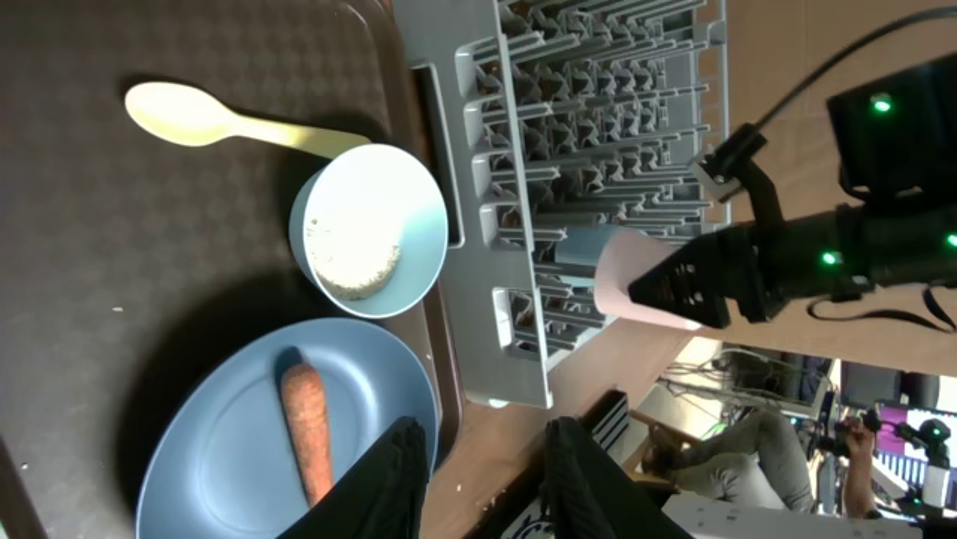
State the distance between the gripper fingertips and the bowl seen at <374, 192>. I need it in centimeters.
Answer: From the end effector fingertips to the bowl seen at <374, 192> it is 29.9 centimetres.
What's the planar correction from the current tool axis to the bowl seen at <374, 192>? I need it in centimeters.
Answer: Aligning the claw with the bowl seen at <374, 192> in the gripper's own frame takes 8.1 centimetres to the left and 3.6 centimetres down.
